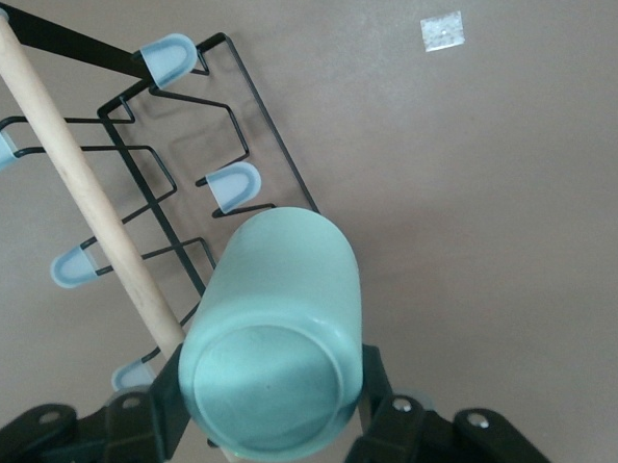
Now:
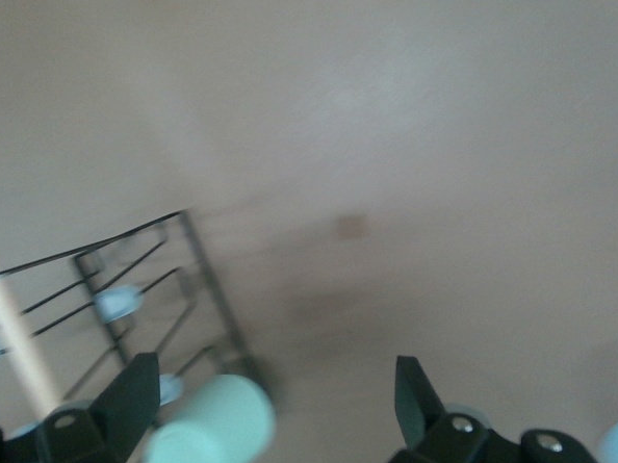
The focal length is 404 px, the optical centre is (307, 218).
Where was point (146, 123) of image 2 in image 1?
out of view
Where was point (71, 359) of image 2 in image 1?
hidden
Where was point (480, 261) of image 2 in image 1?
[613, 56]
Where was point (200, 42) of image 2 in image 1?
out of view
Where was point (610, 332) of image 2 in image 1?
out of view
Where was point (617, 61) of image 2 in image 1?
out of view
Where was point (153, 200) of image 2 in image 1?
[189, 28]
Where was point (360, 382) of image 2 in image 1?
[461, 233]
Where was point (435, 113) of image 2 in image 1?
out of view
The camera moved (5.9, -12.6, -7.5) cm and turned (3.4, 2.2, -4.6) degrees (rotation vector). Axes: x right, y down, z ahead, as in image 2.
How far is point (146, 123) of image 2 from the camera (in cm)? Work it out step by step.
Match in image 1: out of view, so can't triangulate
Depth by eye: about 39.9 cm
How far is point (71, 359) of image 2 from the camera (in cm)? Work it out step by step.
Match in image 1: hidden, so can't triangulate
Depth by eye: about 43.8 cm
